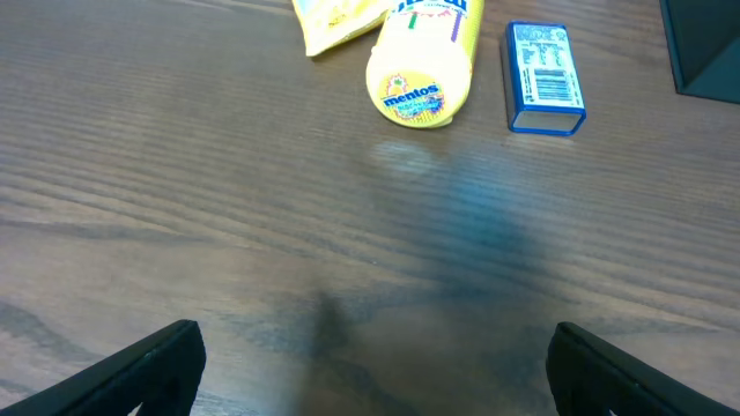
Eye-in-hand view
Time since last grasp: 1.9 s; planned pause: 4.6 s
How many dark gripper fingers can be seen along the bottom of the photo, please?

There are two dark gripper fingers in view.

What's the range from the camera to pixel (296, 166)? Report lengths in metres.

Somewhere near 0.215 m.

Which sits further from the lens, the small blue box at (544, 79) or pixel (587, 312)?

Probably the small blue box at (544, 79).

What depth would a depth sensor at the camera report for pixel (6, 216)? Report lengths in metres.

The depth is 0.200 m.

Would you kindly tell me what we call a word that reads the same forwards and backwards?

A palindrome

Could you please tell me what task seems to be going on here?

Probably picking up small items

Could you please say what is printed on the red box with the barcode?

That box is blue, not red.

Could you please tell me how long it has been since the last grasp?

It has been 1.9 s since the last grasp.

